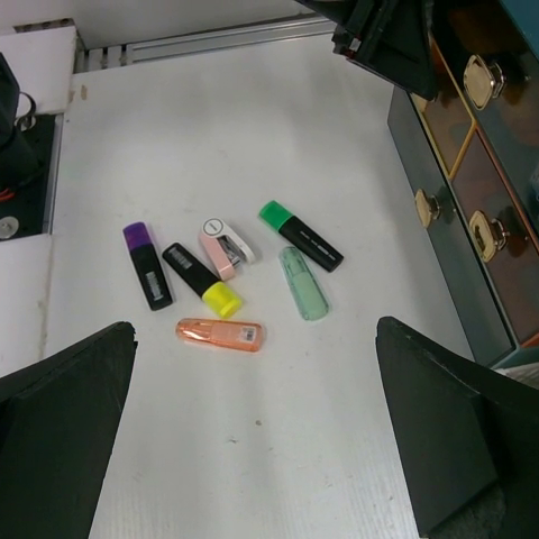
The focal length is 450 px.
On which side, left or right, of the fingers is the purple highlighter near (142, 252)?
Left

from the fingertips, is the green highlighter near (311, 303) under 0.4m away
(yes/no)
Yes

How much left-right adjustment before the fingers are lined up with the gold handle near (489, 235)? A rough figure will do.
17cm to the right

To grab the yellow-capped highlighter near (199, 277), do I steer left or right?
Left

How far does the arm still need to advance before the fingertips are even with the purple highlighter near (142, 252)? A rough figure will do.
~24cm

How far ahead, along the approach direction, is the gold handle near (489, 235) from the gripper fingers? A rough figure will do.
~15cm

